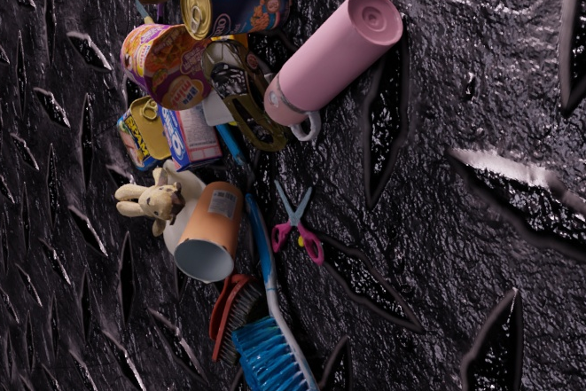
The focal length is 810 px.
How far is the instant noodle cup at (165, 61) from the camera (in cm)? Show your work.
Edge pixels: (123, 42), (210, 42)
Actual size across the line of sight ~ 11.4 cm
Apparent size = 210 - 123 = 87 px
Distance = focal length * actual size / apparent size = 810 * 11.4 / 87 = 106.1 cm
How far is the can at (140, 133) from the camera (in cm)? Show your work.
Edge pixels: (133, 100), (156, 164)
Actual size across the line of sight ~ 10.8 cm
Apparent size = sqrt((156 - 133)**2 + (164 - 100)**2) = 68 px
Distance = focal length * actual size / apparent size = 810 * 10.8 / 68 = 128.6 cm
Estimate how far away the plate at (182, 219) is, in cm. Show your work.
Edge pixels: (174, 164), (174, 261)
Actual size across the line of sight ~ 14.7 cm
Apparent size = 261 - 164 = 97 px
Distance = focal length * actual size / apparent size = 810 * 14.7 / 97 = 122.8 cm
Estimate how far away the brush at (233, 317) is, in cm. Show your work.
Edge pixels: (251, 275), (213, 361)
Actual size across the line of sight ~ 13.1 cm
Apparent size = sqrt((251 - 213)**2 + (361 - 275)**2) = 94 px
Distance = focal length * actual size / apparent size = 810 * 13.1 / 94 = 112.9 cm
